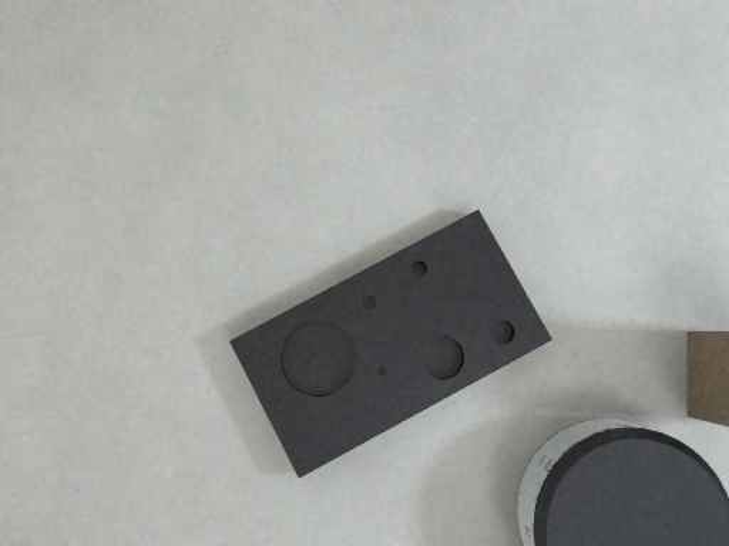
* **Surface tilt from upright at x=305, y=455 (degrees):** 90
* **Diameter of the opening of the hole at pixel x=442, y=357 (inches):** 0.8
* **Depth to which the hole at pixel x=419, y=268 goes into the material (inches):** 0.3
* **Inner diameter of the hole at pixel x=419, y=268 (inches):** 0.3
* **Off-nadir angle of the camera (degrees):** 6
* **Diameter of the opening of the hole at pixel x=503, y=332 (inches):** 0.4
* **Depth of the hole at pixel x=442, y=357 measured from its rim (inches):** 0.3
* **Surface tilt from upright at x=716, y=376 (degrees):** 0
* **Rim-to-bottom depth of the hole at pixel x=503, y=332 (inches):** 0.2
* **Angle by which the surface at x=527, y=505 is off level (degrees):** 90
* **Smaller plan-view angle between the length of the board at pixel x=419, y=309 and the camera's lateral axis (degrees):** 28
